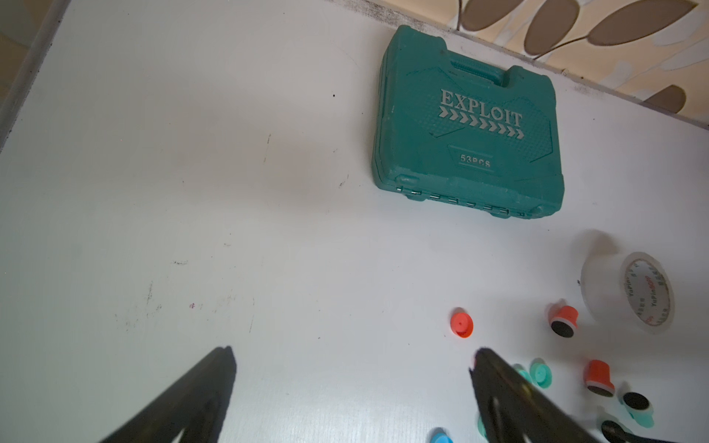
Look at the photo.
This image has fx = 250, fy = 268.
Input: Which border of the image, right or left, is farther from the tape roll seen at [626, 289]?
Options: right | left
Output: left
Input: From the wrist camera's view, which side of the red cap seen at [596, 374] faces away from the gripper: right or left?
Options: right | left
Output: right
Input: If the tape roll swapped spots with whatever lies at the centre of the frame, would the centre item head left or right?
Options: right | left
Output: right
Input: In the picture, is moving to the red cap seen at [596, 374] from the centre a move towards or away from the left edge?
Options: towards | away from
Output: away from
